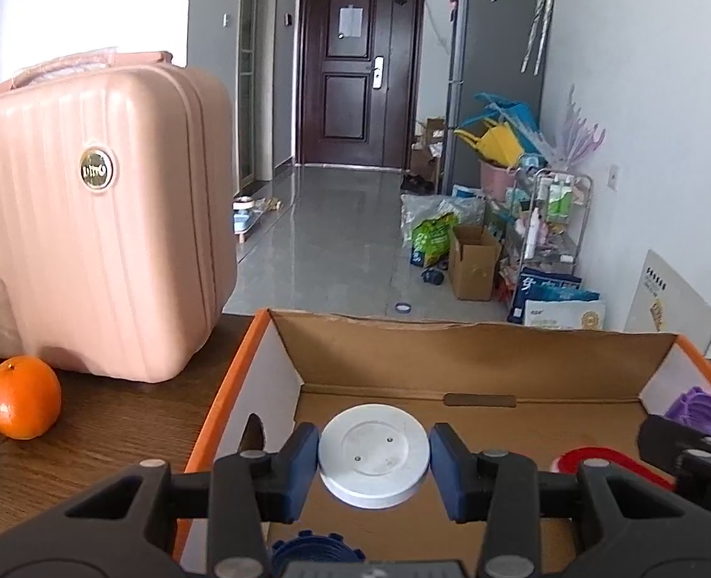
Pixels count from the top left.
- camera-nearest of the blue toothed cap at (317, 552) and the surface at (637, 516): The surface at (637, 516).
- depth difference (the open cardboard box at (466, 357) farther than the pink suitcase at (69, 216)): 0.06 m.
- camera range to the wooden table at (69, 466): 0.25 m.
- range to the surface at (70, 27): 2.06 m.
